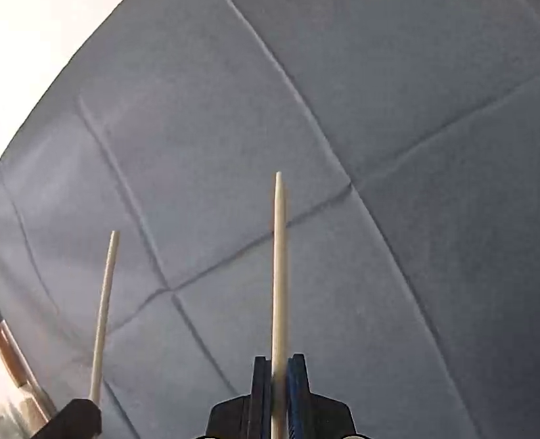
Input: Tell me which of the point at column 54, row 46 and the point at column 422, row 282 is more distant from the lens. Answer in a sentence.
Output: Looking at the point at column 54, row 46 and the point at column 422, row 282, the one further back is the point at column 54, row 46.
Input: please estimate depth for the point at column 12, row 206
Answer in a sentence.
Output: The point at column 12, row 206 has a depth from the camera of 50.1 cm.
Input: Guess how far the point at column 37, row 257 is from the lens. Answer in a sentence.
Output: From the lens, the point at column 37, row 257 is about 49.0 cm away.
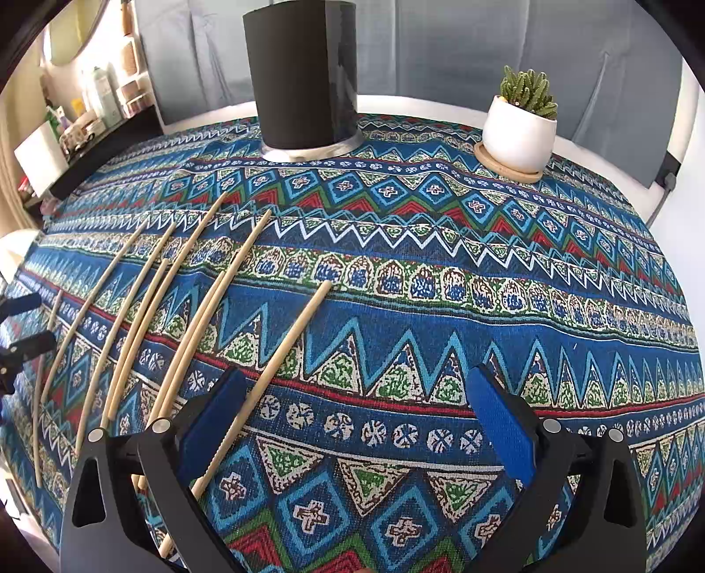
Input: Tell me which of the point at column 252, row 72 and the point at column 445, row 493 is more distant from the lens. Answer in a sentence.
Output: Looking at the point at column 252, row 72 and the point at column 445, row 493, the one further back is the point at column 252, row 72.
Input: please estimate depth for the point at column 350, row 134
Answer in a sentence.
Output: The point at column 350, row 134 has a depth from the camera of 24.4 cm.
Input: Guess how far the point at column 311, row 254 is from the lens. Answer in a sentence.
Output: From the lens, the point at column 311, row 254 is about 16.1 cm away.
